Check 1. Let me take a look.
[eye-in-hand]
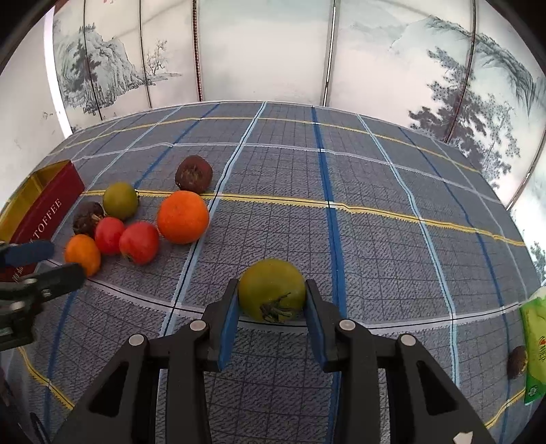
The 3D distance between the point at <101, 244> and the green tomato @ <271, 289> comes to 136 millimetres.
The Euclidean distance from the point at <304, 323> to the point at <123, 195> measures 179 millimetres.
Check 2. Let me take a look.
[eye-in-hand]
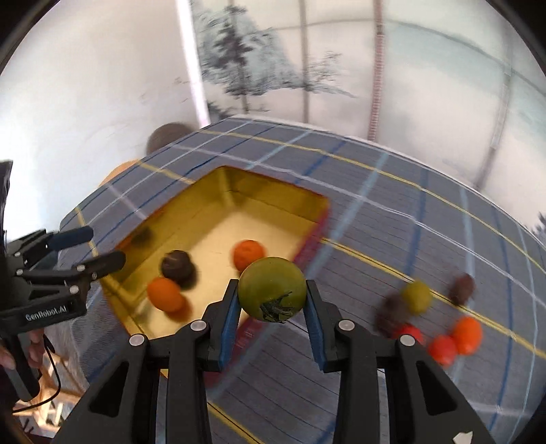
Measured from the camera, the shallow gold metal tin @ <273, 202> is 288 millimetres away.
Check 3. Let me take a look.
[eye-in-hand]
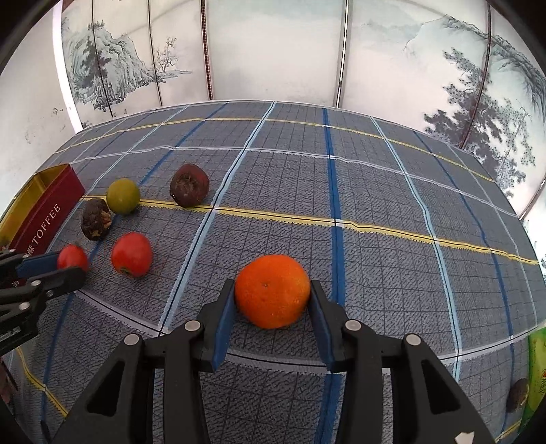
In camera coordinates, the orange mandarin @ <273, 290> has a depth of 98 millimetres.
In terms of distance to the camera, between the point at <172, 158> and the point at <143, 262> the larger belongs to the point at <172, 158>.
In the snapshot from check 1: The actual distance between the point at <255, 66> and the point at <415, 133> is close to 581 millimetres.
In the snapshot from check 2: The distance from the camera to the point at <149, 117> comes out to 1273 millimetres.
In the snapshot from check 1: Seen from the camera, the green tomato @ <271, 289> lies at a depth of 99 millimetres.
